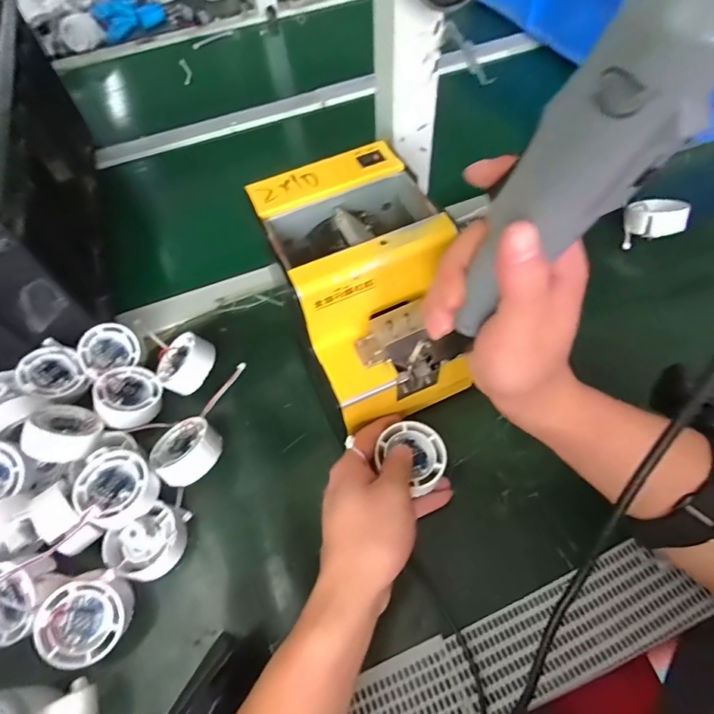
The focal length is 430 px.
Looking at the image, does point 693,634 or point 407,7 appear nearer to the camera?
point 407,7

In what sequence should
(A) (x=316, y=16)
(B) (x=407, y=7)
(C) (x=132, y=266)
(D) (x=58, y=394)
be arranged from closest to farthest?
(B) (x=407, y=7), (D) (x=58, y=394), (C) (x=132, y=266), (A) (x=316, y=16)

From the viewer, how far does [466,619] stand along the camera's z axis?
29.9 cm

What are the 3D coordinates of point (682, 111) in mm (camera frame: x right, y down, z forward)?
(96, -73, 129)

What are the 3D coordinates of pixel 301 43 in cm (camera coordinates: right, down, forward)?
(-11.1, -63.2, 87.9)

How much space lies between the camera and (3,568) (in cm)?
30.6

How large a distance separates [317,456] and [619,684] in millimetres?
459

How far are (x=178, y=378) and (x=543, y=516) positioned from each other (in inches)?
13.04

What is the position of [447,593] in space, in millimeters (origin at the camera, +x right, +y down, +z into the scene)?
(65, 170, 309)

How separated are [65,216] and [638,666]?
818mm

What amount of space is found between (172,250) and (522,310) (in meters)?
1.079

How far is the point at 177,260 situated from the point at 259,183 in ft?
2.831

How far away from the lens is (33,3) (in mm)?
769

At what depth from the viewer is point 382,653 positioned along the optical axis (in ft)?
0.962

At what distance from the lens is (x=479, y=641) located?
29.2 centimetres

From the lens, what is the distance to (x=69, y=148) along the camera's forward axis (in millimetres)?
564

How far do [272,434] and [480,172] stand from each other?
26.8cm

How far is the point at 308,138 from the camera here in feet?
3.331

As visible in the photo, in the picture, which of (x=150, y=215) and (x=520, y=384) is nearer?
(x=520, y=384)

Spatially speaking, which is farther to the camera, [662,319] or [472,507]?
[662,319]

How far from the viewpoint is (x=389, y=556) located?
25.4 centimetres

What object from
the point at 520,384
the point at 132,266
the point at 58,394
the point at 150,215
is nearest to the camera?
the point at 520,384

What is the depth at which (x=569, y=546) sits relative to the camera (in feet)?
1.048
